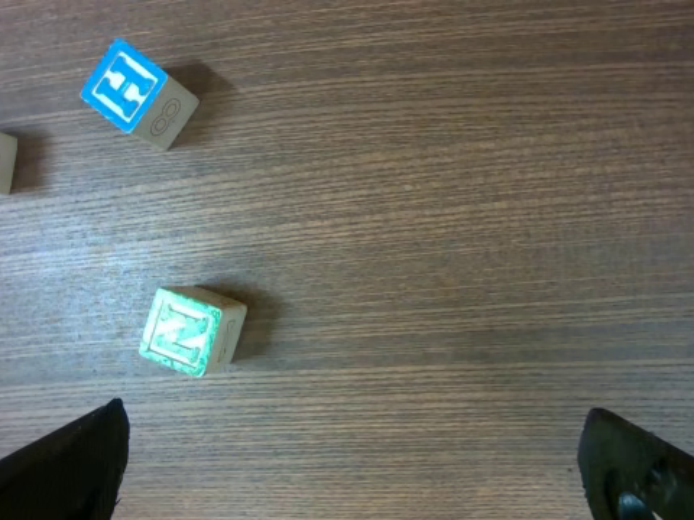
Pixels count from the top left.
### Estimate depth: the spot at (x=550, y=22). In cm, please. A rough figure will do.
Maybe 20 cm.

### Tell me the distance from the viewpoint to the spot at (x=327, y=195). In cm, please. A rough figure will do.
Roughly 21 cm.

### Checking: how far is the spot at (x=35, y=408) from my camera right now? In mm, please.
The spot at (x=35, y=408) sits about 231 mm away.

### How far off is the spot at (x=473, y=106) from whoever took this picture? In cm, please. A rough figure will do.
Roughly 20 cm.

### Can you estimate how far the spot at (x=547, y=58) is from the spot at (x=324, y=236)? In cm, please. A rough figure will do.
Looks like 12 cm.

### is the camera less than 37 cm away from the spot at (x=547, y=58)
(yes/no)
yes

